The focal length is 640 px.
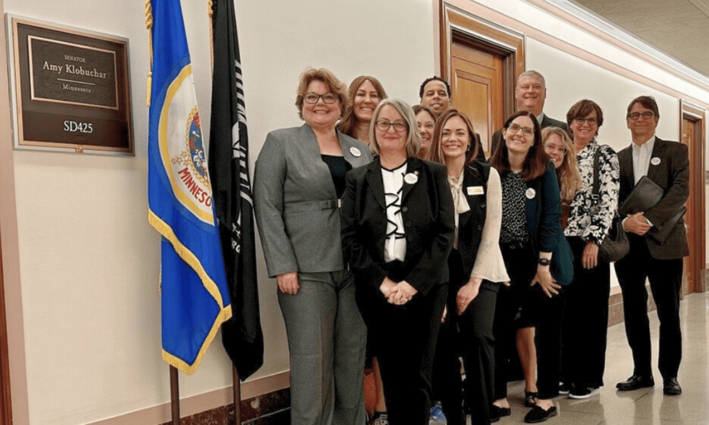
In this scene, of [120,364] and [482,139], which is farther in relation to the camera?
[482,139]

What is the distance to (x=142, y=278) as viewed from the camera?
8.27ft

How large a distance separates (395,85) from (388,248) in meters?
1.76

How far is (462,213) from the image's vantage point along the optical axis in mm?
2715

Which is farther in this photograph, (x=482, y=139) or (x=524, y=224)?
(x=482, y=139)

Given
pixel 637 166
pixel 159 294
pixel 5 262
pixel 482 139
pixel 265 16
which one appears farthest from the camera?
pixel 482 139

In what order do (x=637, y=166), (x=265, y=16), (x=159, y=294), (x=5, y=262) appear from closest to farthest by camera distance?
1. (x=5, y=262)
2. (x=159, y=294)
3. (x=265, y=16)
4. (x=637, y=166)

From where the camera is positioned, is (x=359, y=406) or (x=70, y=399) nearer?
(x=70, y=399)

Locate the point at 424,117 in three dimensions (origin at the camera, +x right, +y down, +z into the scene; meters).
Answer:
(0.33, -0.45, 3.05)

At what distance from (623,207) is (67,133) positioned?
9.74 ft

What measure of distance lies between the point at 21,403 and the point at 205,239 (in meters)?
0.81

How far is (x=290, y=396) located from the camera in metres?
3.05

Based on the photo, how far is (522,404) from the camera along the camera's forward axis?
11.4 ft

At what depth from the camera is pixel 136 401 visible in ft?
8.14

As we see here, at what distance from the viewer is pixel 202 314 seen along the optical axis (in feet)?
7.95

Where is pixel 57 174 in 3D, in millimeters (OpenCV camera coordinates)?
(-1040, -132, 2258)

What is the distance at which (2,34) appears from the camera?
2.10 metres

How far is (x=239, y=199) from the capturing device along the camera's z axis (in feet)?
8.44

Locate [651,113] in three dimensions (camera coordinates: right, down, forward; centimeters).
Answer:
(171, -57, 372)

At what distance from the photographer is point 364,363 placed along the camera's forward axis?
2818 mm

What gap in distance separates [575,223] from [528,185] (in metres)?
0.55

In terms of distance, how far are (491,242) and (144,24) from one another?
66.0 inches

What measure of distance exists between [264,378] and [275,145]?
113 centimetres
